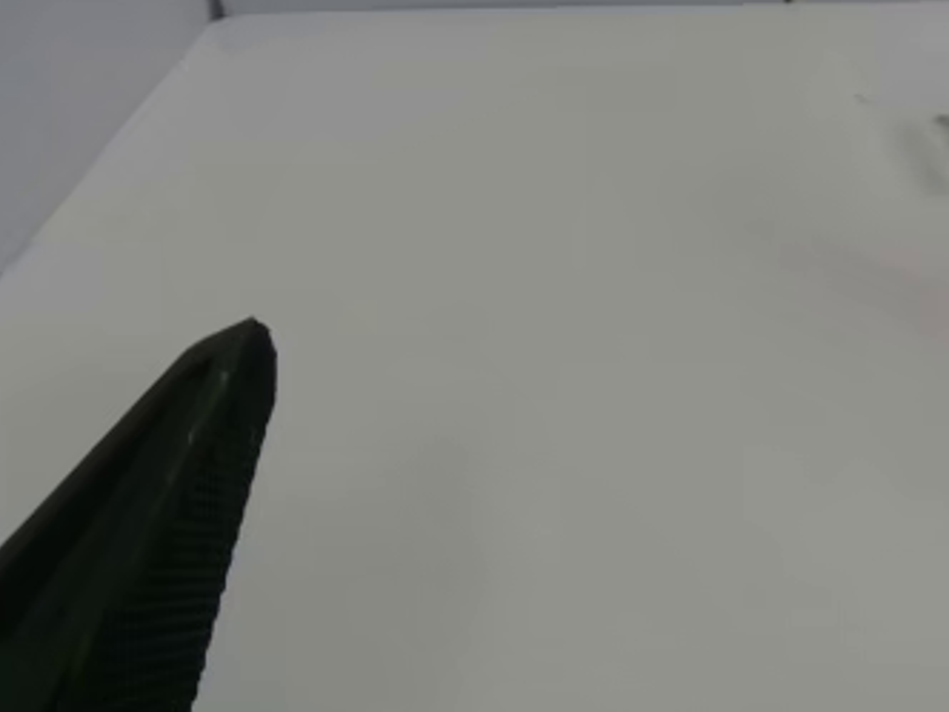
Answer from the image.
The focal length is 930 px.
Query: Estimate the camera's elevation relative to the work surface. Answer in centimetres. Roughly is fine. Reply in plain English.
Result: The camera is 23 cm above the work surface.
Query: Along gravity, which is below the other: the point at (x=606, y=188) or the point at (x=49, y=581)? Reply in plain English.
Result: Of the point at (x=606, y=188) and the point at (x=49, y=581), the point at (x=606, y=188) is lower.
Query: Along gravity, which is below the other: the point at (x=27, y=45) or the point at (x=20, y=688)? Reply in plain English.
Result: Of the point at (x=27, y=45) and the point at (x=20, y=688), the point at (x=27, y=45) is lower.
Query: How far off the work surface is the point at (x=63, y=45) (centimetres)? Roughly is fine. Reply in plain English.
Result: The point at (x=63, y=45) is 6 cm above the work surface.
